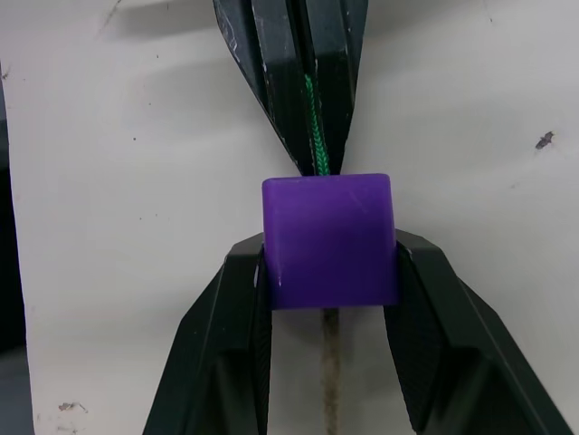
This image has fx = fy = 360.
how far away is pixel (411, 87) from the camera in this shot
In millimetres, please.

Roughly 112 mm.

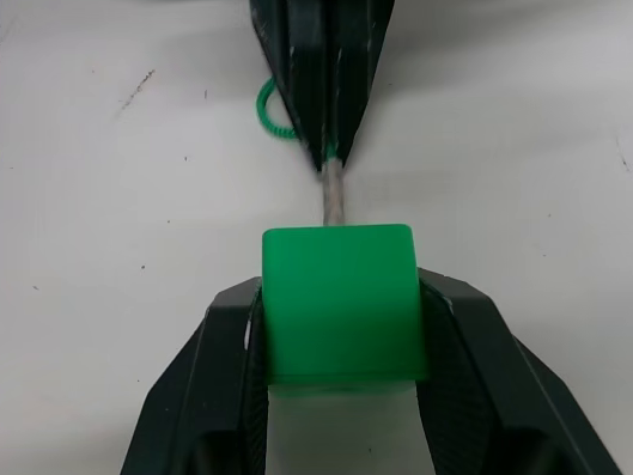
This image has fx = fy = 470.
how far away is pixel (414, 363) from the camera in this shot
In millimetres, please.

Roughly 77 mm.

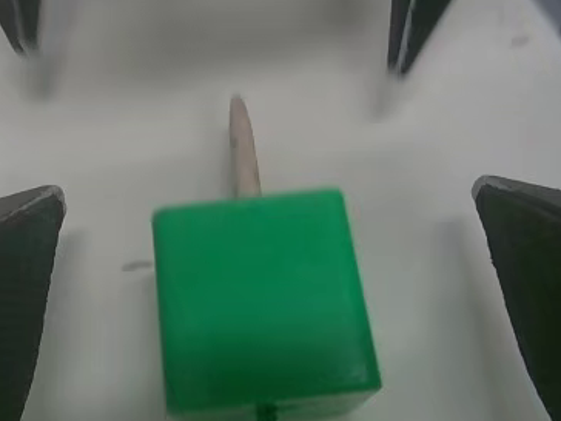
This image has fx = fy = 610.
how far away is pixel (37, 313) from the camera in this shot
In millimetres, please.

Roughly 89 mm.

